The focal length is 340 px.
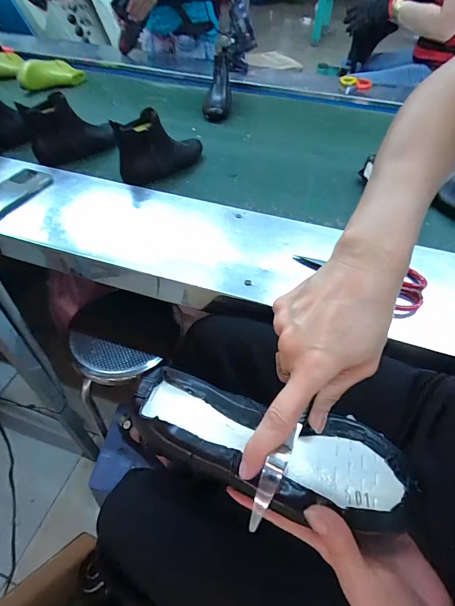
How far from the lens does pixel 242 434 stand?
0.259m

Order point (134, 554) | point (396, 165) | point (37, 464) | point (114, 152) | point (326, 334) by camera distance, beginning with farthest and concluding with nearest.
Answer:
point (37, 464) > point (114, 152) > point (134, 554) > point (396, 165) > point (326, 334)

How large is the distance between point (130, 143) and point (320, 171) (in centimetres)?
48.1

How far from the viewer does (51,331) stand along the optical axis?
96.5 centimetres

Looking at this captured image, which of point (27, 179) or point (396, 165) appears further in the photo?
point (27, 179)

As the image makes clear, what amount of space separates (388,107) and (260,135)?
21.11 inches

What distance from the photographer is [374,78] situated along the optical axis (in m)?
1.203

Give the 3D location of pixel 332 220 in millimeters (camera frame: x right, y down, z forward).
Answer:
(216, -169, 694)

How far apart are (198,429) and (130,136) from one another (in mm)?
761

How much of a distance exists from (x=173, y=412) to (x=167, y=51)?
1.663 m

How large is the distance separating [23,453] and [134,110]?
120.0cm

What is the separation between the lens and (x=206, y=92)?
1.219 meters

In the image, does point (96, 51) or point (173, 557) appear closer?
point (173, 557)

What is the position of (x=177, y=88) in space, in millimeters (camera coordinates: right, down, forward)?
(-186, -798, 1250)

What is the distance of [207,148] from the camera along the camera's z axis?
0.882m

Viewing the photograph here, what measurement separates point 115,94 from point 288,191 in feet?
2.579

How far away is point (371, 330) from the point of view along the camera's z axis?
0.691 feet

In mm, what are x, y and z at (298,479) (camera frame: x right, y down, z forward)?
(50, 125, 237)

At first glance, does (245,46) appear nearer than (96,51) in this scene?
Yes

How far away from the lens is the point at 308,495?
23.2 cm

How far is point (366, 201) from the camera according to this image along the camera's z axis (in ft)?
0.815

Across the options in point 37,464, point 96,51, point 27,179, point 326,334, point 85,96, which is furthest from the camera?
point 96,51

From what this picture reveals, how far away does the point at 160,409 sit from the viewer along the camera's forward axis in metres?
0.269
